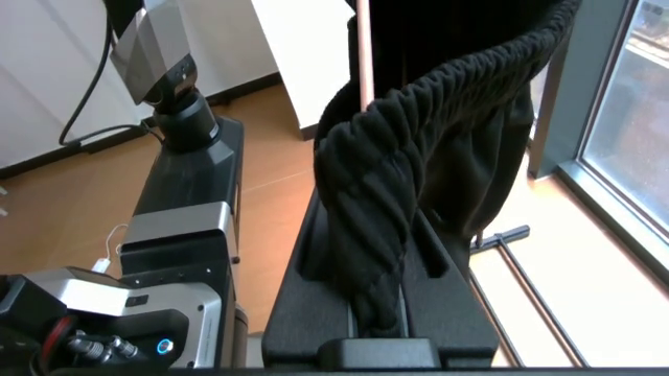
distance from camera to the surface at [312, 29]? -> around 1488 mm
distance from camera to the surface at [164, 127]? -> around 516 mm
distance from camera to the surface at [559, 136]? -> around 1130 mm
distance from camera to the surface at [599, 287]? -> around 1017 mm
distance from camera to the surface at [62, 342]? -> around 310 mm
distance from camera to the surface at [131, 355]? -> around 366 mm
